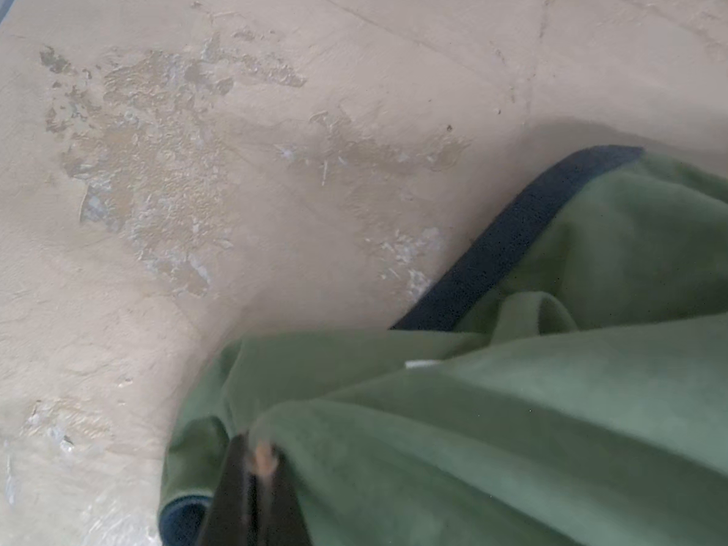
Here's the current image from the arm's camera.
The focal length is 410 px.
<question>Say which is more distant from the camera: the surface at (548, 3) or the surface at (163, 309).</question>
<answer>The surface at (548, 3) sits farther back.</answer>
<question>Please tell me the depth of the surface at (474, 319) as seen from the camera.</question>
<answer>It's about 19.3 cm away.</answer>
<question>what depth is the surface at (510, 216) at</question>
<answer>Estimated at 19.9 cm.</answer>
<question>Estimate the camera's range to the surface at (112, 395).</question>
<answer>Around 16.5 cm.</answer>
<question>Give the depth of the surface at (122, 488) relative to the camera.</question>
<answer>Looks like 16.4 cm.</answer>
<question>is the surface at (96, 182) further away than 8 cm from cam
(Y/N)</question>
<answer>Y</answer>
